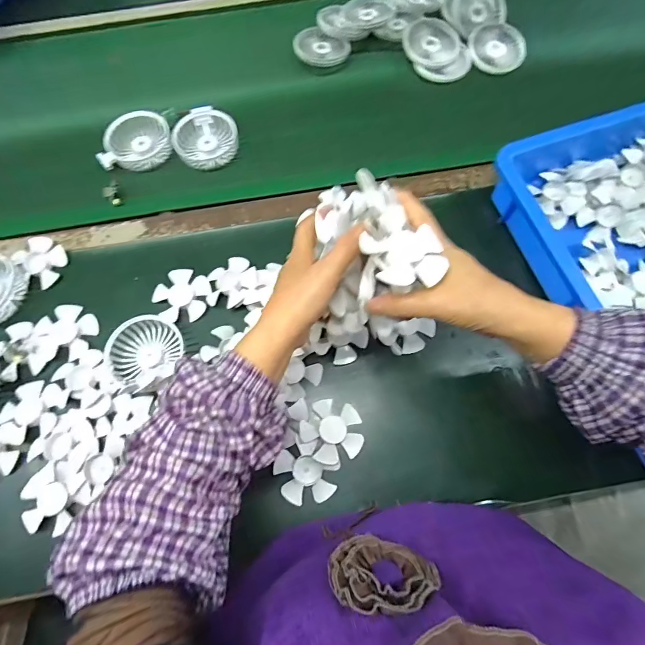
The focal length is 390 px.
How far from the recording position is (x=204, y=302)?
0.495 m

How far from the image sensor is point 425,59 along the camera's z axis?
24.86 inches

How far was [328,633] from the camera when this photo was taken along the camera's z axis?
0.781 ft

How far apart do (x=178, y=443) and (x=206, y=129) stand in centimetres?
50.3

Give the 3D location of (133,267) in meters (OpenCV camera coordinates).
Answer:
(-0.252, -0.073, 0.516)

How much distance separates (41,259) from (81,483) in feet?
0.975

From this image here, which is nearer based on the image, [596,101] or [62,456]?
[62,456]

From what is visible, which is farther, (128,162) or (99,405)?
(128,162)

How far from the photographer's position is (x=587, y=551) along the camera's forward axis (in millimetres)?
747

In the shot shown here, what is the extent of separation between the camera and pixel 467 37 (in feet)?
2.093

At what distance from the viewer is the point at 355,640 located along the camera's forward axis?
23.1 cm

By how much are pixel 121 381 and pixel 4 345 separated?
16.1 cm

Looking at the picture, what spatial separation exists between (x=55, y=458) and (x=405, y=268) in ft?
1.414

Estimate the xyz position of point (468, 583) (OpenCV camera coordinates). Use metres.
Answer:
(0.102, 0.182, 0.277)

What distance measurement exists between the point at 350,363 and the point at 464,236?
0.247 m

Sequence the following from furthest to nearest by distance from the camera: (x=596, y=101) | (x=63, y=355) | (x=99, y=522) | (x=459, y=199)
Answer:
(x=596, y=101), (x=459, y=199), (x=63, y=355), (x=99, y=522)

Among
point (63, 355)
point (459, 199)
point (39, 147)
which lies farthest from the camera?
point (39, 147)

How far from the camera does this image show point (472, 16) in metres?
0.658

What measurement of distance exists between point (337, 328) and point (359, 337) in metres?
0.105

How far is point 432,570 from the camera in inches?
10.98

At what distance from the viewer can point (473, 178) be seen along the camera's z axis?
1.875 ft

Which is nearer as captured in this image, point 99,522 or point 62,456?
point 99,522

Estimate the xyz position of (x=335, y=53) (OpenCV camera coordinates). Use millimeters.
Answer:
(21, -449, 648)
